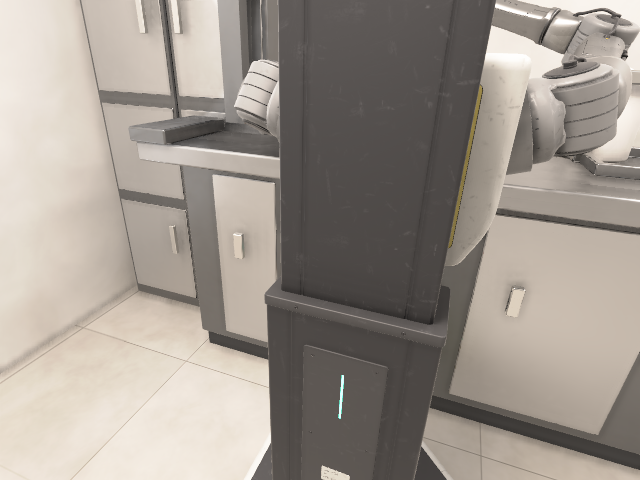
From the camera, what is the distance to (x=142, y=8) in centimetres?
139.6

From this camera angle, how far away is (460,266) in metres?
1.167

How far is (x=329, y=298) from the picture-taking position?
48.4 cm

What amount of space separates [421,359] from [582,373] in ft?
3.344

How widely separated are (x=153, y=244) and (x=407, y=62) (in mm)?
1828

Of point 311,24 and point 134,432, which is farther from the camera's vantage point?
point 134,432

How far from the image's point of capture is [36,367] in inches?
61.95

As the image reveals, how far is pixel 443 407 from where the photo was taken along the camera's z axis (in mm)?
1428

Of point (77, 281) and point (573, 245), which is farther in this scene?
point (77, 281)

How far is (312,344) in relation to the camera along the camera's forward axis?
50.4 centimetres

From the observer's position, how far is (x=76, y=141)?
5.488 ft

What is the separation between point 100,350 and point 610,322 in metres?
1.920

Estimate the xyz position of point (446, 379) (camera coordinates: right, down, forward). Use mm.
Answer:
(454, 500, 1350)

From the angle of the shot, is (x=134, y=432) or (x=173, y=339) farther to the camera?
(x=173, y=339)

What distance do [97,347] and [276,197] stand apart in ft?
3.708

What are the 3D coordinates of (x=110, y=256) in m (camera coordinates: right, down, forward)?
(-1.089, 0.086, 1.956)

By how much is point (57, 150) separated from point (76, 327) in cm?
83.2

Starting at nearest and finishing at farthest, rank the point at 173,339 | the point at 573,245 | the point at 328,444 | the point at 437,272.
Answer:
the point at 437,272 → the point at 328,444 → the point at 573,245 → the point at 173,339

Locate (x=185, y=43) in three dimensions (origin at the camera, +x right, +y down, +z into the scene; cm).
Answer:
(-51.1, -74.7, 143.1)

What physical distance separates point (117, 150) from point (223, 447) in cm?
136.4

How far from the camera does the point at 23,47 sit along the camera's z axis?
1.412 meters

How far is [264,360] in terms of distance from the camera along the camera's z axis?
1653 millimetres

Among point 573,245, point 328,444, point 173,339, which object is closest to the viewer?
point 328,444
